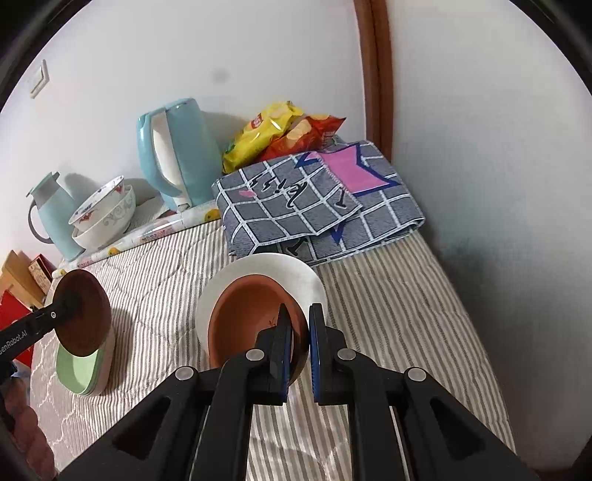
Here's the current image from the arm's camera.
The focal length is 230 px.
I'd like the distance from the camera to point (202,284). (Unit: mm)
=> ~287 mm.
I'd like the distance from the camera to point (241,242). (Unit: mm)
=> ~248 mm.
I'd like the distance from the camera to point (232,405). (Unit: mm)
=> ~52 mm.
